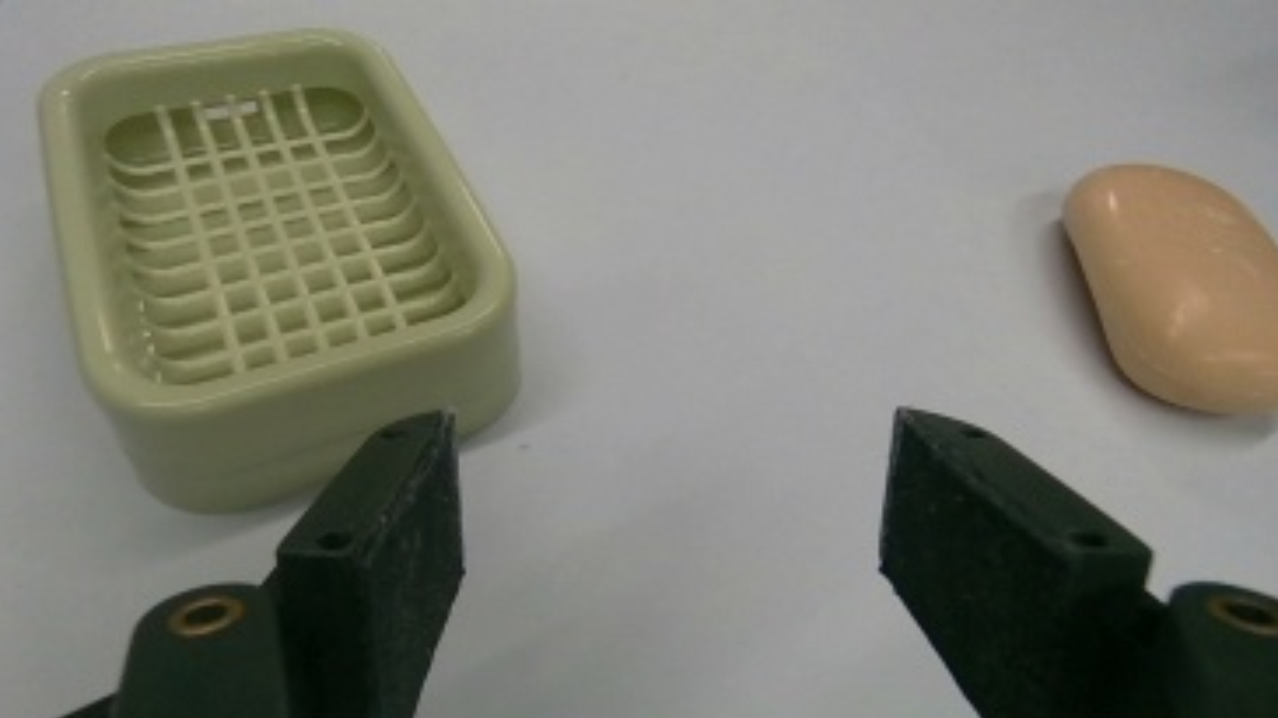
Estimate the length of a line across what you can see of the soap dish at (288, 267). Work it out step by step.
True size ≈ 8.3 cm
Edge pixels: (71, 300), (487, 225)
Size in pixels = √((487 - 71)² + (300 - 225)²) = 423 px
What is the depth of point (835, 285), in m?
0.22
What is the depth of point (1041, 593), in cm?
7.1
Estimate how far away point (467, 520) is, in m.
0.16
